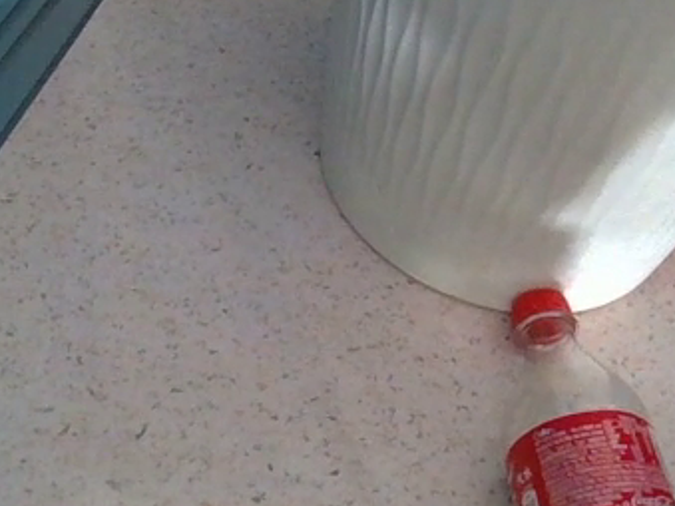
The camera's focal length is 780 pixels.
Question: Distance of the red-labelled bottle @ (x=582, y=479) from camera < 70 centimetres? (yes/no)
Answer: yes

Question: Need depth of the surface at (x=50, y=8) from the camera. (Unit: cm)
Answer: 52.5 centimetres

Question: How far does the camera sit from the surface at (x=494, y=487)? (Unit: cm)
Answer: 34.9 centimetres

Question: distance from camera to the surface at (x=666, y=449)? (Unit: cm)
Answer: 37.4 centimetres

Question: In this image, which is closer: the surface at (x=450, y=138) or the surface at (x=140, y=184)?
Answer: the surface at (x=450, y=138)

Question: Tell me the distance from the viewpoint to the surface at (x=237, y=321). (Unit: cm)
Answer: 38.2 centimetres

